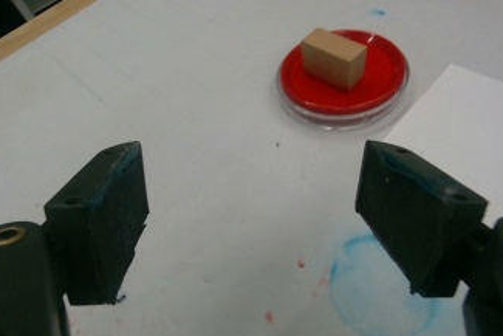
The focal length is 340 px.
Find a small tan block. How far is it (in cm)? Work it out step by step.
Location: (335, 54)
Opposite edges: (301, 46), (363, 71)
Apparent span = √((363 − 301)² + (71 − 46)²) = 67 px
Actual span ≈ 3.9 cm
Distance from the camera = focal length × actual span ÷ apparent span = 340 × 3.9 ÷ 67 = 19.8 cm
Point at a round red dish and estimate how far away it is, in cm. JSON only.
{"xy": [308, 92], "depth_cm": 20.6}
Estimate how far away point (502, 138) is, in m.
0.18
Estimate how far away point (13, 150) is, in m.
0.26
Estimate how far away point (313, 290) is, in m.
0.16
